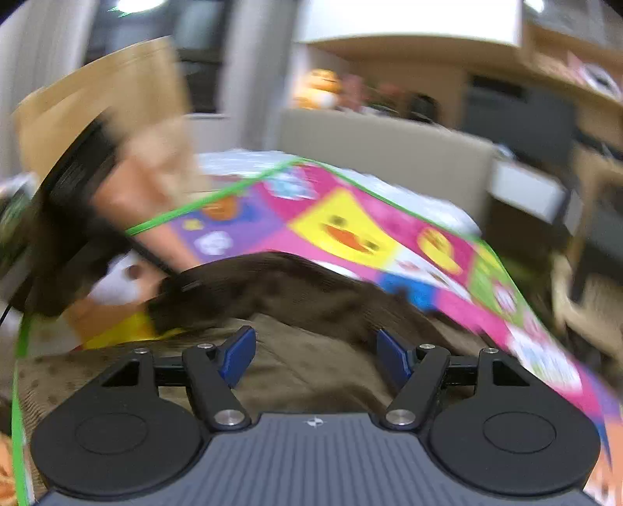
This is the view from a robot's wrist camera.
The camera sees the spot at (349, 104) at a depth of 184.1 cm.
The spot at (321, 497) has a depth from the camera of 3.4 cm.
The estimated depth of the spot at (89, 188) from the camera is 14.3 cm.
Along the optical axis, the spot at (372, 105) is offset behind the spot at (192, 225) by 115.0 cm.
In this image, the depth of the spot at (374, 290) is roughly 34.3 cm.
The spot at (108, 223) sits 15.1 cm from the camera.
